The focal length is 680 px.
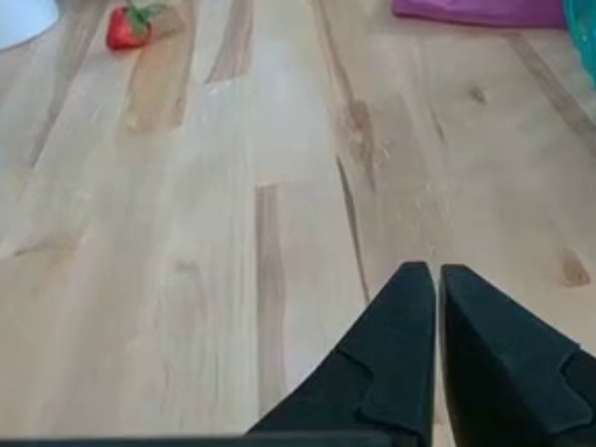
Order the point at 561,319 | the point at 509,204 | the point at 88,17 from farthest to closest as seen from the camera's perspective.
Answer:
the point at 88,17
the point at 509,204
the point at 561,319

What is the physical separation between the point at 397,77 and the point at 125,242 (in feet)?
0.610

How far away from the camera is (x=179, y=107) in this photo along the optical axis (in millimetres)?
438

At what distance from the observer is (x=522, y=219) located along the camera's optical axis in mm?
288

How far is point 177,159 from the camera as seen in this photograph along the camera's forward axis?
0.391 m

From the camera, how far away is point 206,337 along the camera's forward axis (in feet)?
0.916

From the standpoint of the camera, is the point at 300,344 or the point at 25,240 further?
the point at 25,240

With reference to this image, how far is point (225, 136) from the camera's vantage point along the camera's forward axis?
0.398m

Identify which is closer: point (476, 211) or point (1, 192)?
point (476, 211)

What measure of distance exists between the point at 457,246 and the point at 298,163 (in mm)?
109

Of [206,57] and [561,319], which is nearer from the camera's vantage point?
[561,319]

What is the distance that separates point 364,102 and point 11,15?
0.343 m

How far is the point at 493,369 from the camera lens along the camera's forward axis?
0.072 metres

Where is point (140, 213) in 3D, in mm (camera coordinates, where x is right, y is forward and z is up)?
(-78, 356, 6)

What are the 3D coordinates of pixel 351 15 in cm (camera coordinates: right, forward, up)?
(4.1, 49.7, 15.5)

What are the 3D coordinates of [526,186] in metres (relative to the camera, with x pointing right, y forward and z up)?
(0.106, 0.304, 0.017)

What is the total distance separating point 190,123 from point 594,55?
0.772 feet

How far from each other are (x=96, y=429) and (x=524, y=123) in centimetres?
24.2

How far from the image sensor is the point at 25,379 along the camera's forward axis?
11.22 inches

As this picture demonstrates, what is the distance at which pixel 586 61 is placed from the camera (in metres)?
0.357

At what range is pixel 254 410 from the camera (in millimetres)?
246

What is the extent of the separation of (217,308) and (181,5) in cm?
37.4

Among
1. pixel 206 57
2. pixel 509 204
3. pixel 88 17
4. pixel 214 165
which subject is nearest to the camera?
pixel 509 204
